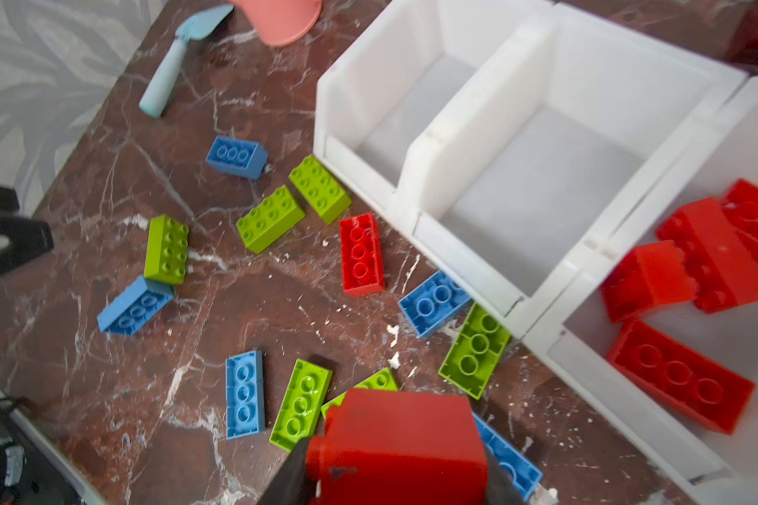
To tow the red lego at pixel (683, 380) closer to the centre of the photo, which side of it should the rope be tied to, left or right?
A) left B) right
A)
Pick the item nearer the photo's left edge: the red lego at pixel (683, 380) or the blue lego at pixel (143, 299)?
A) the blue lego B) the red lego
A)
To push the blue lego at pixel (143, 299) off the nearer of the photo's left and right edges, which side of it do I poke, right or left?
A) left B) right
B)
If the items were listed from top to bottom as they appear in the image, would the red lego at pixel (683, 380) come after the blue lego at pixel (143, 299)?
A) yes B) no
A)
